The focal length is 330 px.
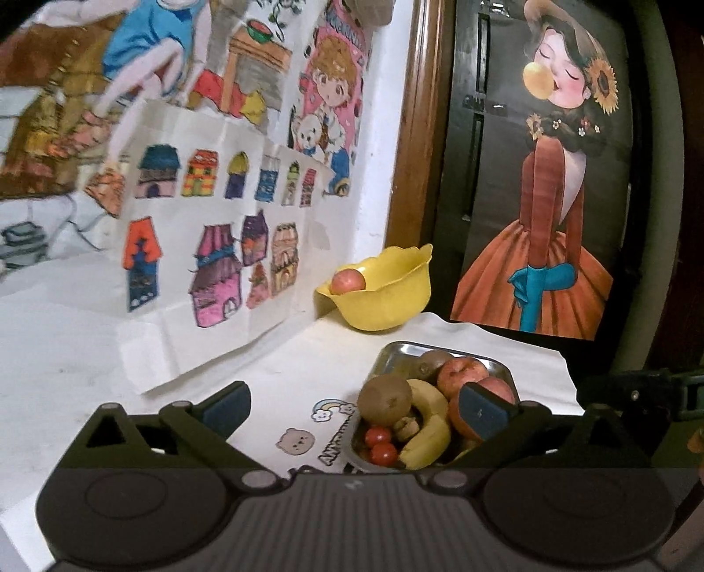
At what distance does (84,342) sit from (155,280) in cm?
9.0

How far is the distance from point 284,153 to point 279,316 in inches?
9.31

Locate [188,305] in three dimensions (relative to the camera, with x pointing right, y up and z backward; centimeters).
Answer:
(-17.0, -0.1, -30.5)

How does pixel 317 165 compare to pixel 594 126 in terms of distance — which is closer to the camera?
pixel 317 165

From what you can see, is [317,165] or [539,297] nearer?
[317,165]

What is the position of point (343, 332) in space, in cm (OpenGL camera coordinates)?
(-1.7, -4.9, -57.1)

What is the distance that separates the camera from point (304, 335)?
0.536 metres

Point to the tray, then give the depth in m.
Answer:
[398, 352], 0.515 m

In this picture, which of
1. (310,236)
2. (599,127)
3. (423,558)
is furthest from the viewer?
(599,127)

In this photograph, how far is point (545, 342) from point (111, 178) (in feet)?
3.837

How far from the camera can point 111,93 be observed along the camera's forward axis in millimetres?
155

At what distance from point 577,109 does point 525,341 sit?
0.805 meters

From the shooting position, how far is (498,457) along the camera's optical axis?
0.215ft

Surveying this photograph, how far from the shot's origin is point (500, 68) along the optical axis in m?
0.724

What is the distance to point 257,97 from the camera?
31.2cm

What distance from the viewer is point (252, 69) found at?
28.7cm

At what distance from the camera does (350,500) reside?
5.2 cm

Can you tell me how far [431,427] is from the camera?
0.301 metres
